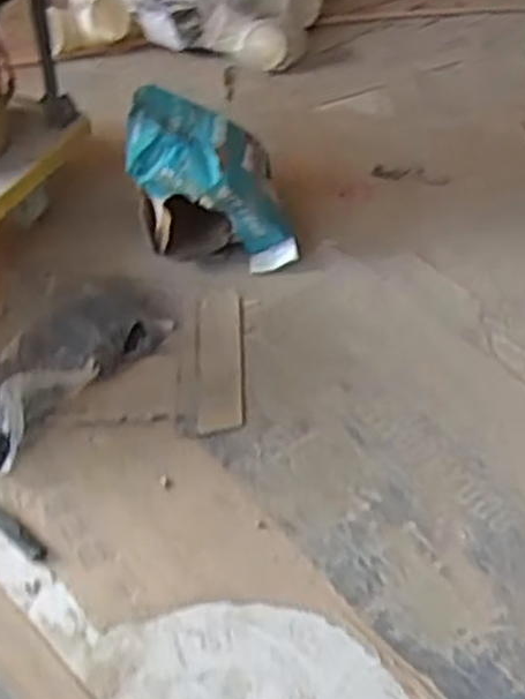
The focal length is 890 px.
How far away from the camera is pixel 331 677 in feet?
3.74

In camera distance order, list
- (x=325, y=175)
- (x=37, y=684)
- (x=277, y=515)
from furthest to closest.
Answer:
1. (x=325, y=175)
2. (x=277, y=515)
3. (x=37, y=684)

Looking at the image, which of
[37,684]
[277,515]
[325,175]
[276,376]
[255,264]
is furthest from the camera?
[325,175]

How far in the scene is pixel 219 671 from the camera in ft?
3.76

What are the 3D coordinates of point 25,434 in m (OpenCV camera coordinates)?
(-0.356, 0.125, 1.363)

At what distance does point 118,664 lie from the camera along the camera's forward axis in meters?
1.15

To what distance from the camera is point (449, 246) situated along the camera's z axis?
67.14 inches

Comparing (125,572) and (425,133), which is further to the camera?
(425,133)

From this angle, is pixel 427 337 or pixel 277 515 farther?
pixel 427 337

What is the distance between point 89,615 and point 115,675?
0.09m

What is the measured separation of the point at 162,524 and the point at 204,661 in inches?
8.28

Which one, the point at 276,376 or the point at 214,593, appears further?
the point at 276,376

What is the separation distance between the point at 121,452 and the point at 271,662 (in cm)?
38.8

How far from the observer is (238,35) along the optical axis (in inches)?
83.42

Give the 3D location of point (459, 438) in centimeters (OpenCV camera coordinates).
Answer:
(30.3, 13.4, 139.1)

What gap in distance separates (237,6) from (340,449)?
1.24 meters

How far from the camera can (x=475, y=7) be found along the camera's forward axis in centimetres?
243.1

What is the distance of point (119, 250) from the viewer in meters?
1.72

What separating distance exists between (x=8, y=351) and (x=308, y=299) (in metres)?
0.52

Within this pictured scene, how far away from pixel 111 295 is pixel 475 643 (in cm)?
81.2

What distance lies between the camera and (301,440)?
138.6cm

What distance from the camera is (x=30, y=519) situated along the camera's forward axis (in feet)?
4.21

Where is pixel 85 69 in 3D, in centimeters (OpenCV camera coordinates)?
(-43.1, -68.4, 212.5)
